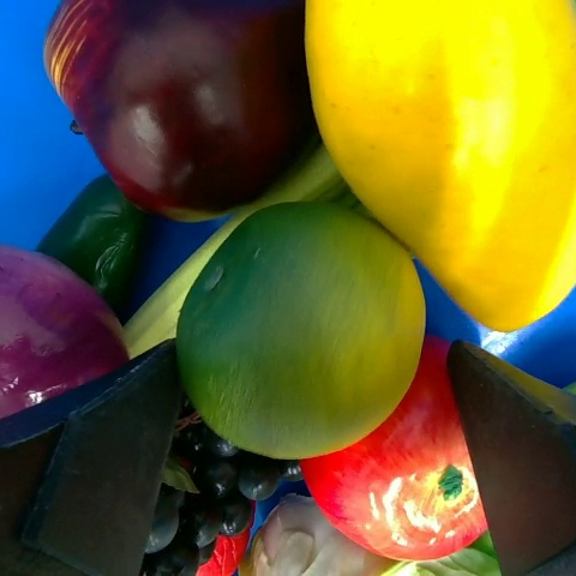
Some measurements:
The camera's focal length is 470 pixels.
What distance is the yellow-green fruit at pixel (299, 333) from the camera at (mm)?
I'd say 111 mm.
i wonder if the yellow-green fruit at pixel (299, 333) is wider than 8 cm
no
